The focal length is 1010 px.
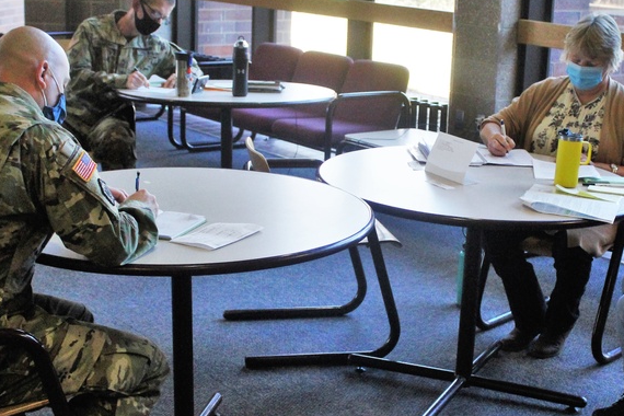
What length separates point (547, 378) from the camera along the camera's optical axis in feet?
11.0

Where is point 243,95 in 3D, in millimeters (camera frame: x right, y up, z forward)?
(-344, 565, 5132)

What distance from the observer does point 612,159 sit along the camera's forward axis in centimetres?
349

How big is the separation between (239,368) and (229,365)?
0.04 metres

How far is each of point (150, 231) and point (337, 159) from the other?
1.28 metres

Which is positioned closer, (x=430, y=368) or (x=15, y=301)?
(x=15, y=301)

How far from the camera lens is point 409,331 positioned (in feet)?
12.3

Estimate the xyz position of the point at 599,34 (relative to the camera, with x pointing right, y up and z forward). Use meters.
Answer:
(0.96, 0.58, 3.36)

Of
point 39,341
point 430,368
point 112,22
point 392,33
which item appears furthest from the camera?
point 392,33

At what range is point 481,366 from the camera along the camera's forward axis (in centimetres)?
338

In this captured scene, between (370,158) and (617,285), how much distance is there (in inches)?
56.6

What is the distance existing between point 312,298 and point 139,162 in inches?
110

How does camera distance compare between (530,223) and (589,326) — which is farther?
(589,326)

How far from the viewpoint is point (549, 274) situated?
4.45m

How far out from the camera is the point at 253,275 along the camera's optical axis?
14.4 feet

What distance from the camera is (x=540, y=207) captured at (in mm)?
2835

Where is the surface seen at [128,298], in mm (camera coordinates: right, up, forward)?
(-735, -363, 4067)

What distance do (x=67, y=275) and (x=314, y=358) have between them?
147 cm

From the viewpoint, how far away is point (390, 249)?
15.9ft

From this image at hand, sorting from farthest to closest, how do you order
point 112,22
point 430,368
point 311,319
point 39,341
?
point 112,22 > point 311,319 > point 430,368 > point 39,341

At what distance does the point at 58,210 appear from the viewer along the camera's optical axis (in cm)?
211

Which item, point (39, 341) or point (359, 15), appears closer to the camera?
point (39, 341)

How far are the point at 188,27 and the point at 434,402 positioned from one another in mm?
5890
